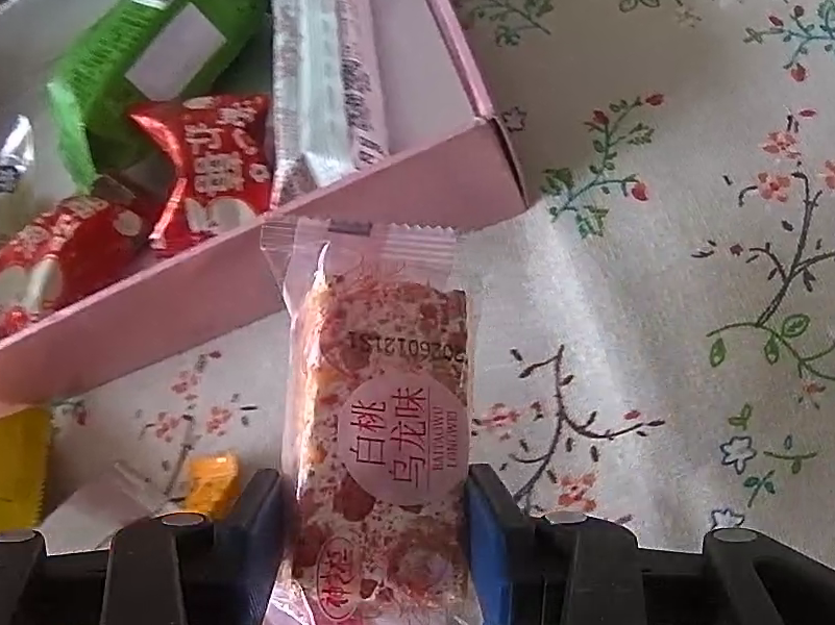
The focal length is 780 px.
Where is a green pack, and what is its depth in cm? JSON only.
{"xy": [179, 28], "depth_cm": 26.4}
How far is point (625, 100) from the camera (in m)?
0.223
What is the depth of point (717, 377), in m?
0.180
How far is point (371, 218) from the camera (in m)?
0.209
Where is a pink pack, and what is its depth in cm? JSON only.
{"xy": [371, 606], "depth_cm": 12.1}
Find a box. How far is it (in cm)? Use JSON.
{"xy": [452, 169], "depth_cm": 20.0}
